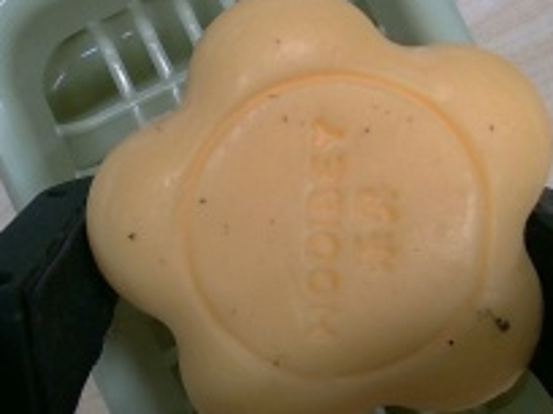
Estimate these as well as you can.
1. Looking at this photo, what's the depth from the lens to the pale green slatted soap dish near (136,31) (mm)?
119 mm, roughly.
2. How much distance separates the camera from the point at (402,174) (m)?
0.074 m from the camera.
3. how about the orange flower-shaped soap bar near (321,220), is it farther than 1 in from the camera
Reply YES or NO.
YES
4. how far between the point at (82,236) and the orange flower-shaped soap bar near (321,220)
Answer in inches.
They're about 1.4 in apart.
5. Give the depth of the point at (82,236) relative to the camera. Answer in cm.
It's 8.3 cm away.
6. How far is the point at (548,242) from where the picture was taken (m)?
0.083 m or so.
